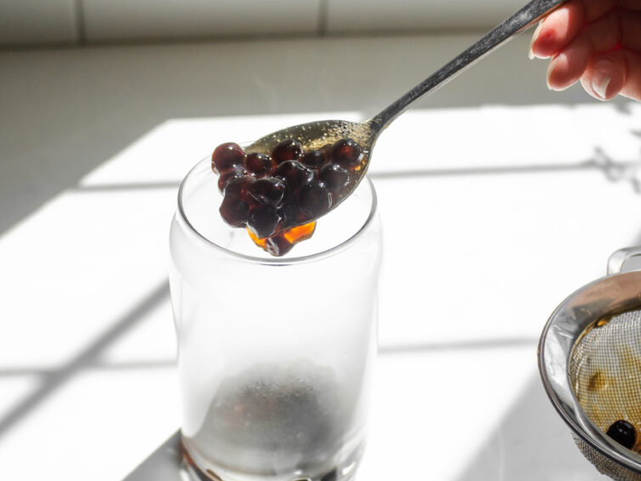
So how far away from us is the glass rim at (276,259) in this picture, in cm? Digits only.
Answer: 44.3
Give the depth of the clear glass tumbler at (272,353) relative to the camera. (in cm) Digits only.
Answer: 47.8
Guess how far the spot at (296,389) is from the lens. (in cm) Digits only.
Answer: 48.7
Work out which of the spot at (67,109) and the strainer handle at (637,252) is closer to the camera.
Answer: strainer handle at (637,252)
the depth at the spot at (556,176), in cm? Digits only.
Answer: 68.5
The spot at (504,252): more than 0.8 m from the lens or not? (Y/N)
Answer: N
